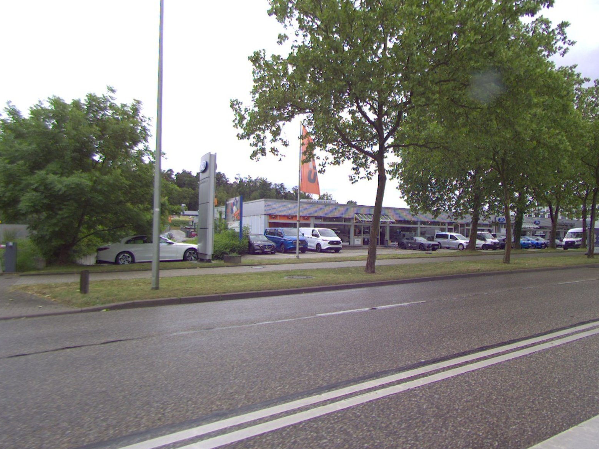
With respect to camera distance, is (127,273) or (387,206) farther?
(387,206)

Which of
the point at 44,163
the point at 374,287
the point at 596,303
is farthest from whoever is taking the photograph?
the point at 44,163

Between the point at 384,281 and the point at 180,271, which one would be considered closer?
the point at 384,281

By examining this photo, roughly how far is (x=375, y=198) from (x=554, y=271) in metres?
7.72

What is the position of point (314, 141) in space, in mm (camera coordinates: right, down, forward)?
(626, -3221, 15301)

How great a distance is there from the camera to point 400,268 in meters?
15.2

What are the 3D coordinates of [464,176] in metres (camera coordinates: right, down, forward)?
(12.62, -3.54, 28.27)

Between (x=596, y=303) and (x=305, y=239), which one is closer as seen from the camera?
(x=596, y=303)

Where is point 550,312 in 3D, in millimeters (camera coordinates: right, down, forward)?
(4636, 1555, 6758)

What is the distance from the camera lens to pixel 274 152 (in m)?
16.4

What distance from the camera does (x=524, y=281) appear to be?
11.5 metres

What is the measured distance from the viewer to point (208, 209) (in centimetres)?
1665

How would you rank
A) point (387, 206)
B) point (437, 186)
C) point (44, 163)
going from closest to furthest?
point (44, 163) → point (437, 186) → point (387, 206)

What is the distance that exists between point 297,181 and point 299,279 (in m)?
9.18

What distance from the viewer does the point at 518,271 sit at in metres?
15.3

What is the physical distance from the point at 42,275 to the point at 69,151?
429 cm

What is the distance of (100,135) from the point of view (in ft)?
50.8

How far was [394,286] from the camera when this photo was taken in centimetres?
1130

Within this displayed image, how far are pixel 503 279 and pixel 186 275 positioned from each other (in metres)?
10.4

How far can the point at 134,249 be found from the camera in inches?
699

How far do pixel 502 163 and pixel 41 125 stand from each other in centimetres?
2412

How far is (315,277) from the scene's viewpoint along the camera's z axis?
12.0 m

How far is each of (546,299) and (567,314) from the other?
71.3 inches
